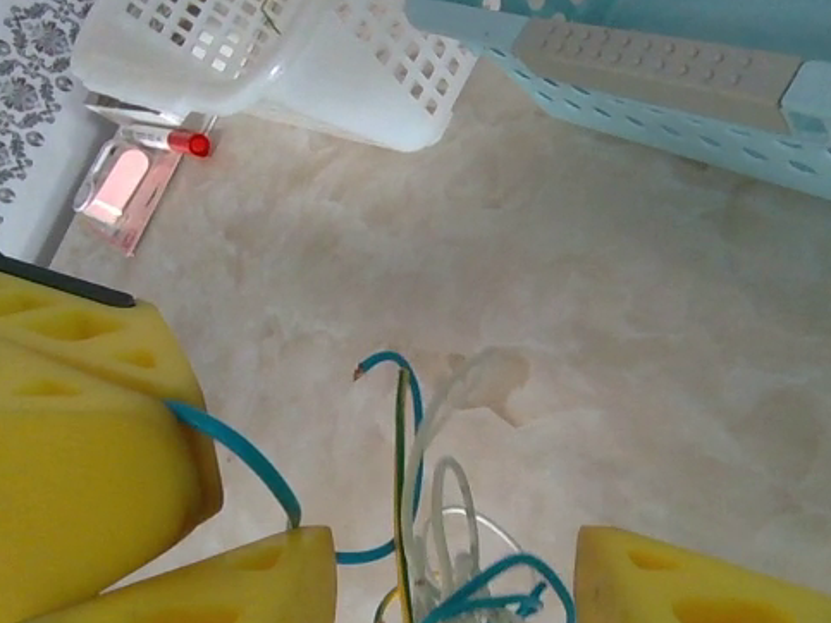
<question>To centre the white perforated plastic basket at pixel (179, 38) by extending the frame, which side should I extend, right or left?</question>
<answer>left</answer>
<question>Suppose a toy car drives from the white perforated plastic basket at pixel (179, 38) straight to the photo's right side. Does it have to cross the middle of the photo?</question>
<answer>yes</answer>
